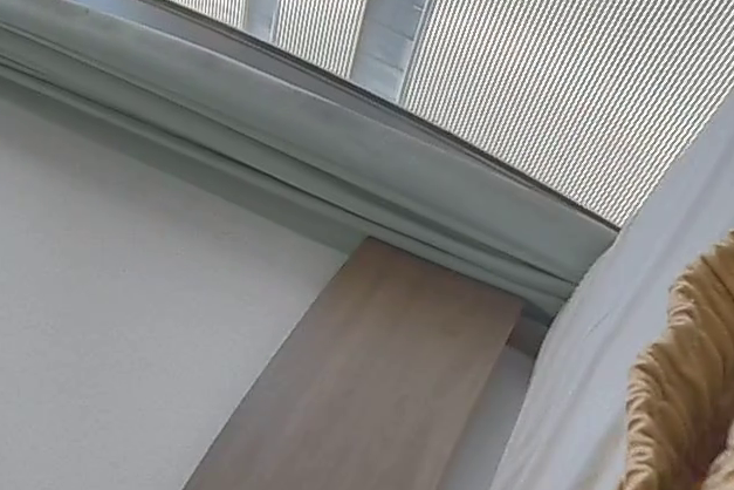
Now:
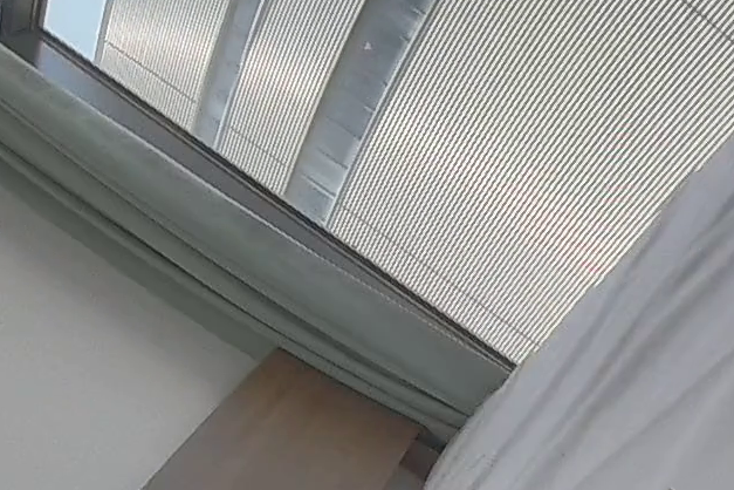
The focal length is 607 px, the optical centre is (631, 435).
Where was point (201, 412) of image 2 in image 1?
[297, 311]
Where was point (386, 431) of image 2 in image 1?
[491, 309]
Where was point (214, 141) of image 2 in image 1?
[268, 42]
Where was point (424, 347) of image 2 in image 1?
[522, 214]
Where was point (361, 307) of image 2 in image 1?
[450, 180]
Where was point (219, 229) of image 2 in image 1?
[289, 119]
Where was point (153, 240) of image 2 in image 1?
[222, 144]
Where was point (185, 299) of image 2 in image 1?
[264, 201]
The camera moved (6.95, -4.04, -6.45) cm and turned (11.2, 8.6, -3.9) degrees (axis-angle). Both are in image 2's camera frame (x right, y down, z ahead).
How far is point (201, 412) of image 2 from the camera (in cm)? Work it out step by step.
Match in image 1: (297, 311)
Lens distortion: too large to triangulate
Estimated depth ≈ 113.7 cm
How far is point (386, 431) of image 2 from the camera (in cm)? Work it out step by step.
Match in image 1: (491, 309)
Lens distortion: too large to triangulate
Estimated depth ≈ 131.5 cm
